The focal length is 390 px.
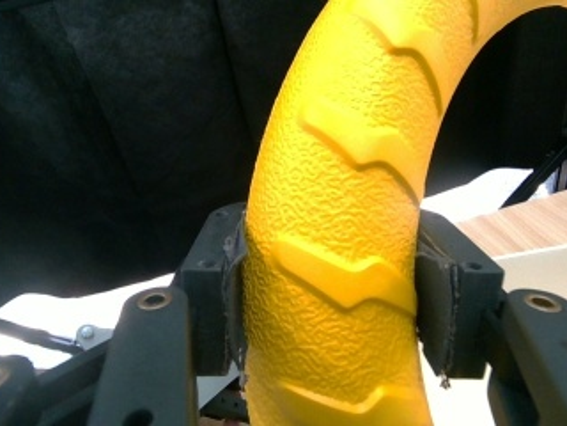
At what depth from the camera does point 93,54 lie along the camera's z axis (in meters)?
0.961

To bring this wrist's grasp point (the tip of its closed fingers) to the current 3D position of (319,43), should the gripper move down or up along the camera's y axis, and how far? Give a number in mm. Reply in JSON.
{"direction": "up", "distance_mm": 42}

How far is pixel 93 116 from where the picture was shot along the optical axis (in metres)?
1.031

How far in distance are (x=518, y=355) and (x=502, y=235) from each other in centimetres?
44.5

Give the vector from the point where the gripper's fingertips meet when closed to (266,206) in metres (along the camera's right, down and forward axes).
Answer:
(-0.015, -0.008, -0.032)

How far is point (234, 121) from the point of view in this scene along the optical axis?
114.6 cm

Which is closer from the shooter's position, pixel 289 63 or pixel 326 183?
pixel 326 183

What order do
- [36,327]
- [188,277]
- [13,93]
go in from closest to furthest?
[188,277], [13,93], [36,327]

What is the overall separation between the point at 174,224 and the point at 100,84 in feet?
1.503

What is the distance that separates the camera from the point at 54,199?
1.137m

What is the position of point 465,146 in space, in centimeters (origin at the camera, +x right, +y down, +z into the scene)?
(61.7, -22.6, 129.0)

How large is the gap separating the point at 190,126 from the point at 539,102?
1.075 metres

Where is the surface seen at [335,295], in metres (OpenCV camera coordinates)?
(0.010, 0.016, 0.075)

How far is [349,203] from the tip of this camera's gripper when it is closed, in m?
0.038

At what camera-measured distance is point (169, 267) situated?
1.316 m

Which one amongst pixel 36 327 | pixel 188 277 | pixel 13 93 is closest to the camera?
pixel 188 277

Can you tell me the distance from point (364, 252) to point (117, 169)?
3.804 feet

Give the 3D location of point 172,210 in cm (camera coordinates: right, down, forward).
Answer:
(-34.6, -0.8, 121.7)

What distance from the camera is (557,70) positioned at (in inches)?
44.46

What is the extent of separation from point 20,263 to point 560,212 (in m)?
1.435

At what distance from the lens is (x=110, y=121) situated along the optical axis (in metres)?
1.049

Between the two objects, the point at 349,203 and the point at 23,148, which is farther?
the point at 23,148

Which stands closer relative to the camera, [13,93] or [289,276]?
[289,276]

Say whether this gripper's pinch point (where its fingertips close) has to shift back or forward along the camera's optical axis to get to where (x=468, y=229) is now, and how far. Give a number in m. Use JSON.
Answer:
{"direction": "forward", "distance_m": 0.357}

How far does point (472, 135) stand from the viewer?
127.3 centimetres

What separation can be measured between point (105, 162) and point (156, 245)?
314 millimetres

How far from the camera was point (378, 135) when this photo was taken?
0.074 m
